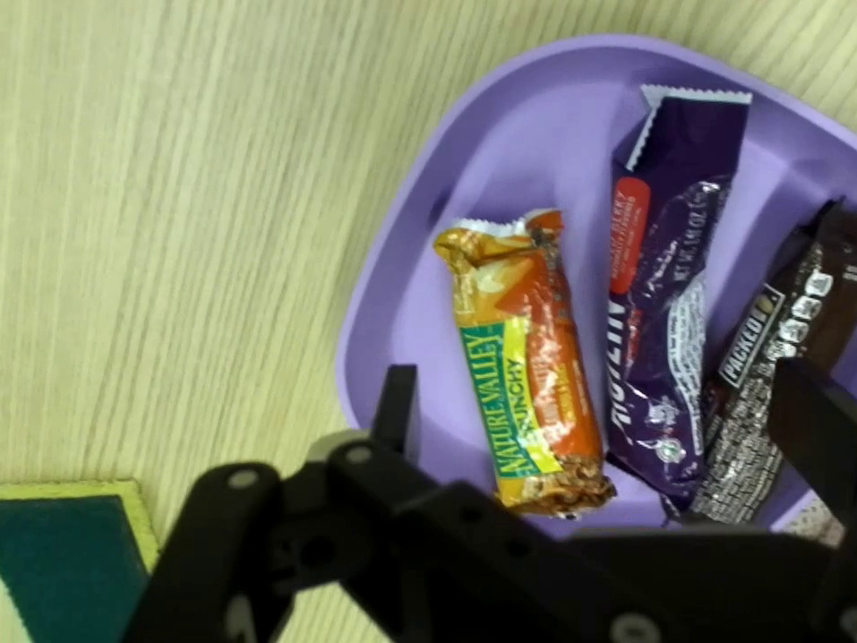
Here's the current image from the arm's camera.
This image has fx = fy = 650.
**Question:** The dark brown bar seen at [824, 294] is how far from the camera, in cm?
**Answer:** 20.9

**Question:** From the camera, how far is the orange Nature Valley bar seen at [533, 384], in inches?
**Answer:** 9.1

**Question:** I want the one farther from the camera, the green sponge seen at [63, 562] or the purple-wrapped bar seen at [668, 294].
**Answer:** green sponge

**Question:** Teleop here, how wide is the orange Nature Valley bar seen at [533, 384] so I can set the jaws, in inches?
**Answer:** 1.5

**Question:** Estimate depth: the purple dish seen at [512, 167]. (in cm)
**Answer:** 22.9

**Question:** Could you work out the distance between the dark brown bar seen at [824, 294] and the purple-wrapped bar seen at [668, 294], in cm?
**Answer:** 5.0

